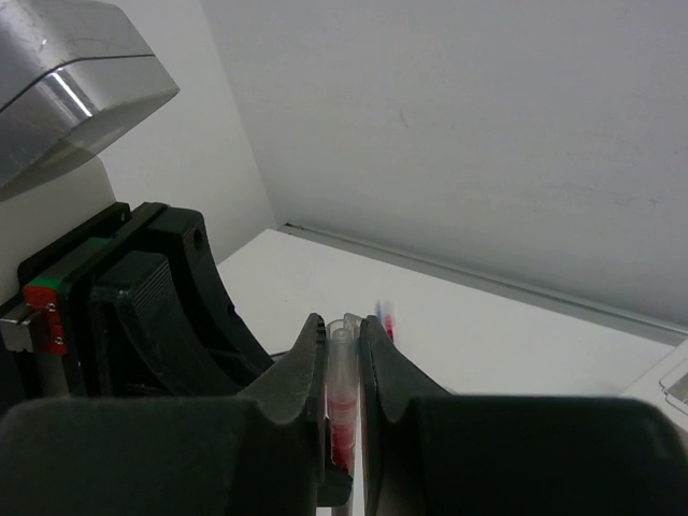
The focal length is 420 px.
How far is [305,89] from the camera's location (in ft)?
2.238

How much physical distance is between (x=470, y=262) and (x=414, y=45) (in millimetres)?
323

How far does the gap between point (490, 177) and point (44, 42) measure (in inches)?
21.55

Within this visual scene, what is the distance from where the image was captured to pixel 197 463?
0.104ft

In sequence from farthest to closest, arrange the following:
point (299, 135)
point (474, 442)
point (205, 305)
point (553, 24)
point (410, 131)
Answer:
point (299, 135) → point (410, 131) → point (553, 24) → point (205, 305) → point (474, 442)

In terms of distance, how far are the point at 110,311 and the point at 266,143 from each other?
0.770 m

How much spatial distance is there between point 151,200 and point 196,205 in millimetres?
89

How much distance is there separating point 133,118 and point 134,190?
0.686 metres

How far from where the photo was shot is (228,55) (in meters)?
0.753

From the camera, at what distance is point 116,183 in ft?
2.245

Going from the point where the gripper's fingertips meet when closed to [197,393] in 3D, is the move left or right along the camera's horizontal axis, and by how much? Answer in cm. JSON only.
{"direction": "left", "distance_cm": 4.3}

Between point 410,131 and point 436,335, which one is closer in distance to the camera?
point 436,335

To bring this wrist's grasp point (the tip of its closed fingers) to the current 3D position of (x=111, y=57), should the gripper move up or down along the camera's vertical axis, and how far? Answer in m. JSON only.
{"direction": "up", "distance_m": 0.066}

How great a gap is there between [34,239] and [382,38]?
0.540 metres

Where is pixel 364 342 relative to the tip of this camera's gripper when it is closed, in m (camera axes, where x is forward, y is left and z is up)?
(-0.033, -0.006, 0.001)

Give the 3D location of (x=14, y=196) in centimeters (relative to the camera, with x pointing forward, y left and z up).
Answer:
(9.8, 7.8, 1.5)

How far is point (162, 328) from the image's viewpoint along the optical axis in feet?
0.381

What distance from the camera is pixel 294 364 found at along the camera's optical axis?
0.098 meters

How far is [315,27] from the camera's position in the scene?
1.986ft

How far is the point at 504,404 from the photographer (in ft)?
0.112

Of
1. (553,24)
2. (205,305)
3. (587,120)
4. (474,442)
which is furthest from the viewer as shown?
(587,120)

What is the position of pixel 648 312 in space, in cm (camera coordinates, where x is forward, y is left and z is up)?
(51.5, -36.9, -6.3)

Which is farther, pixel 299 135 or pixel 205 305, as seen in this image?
pixel 299 135

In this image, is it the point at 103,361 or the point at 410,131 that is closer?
the point at 103,361

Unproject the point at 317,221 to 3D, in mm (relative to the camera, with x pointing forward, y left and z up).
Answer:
(862, 65, 80)

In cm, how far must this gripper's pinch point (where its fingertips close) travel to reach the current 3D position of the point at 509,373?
37.2

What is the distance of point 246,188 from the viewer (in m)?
0.884
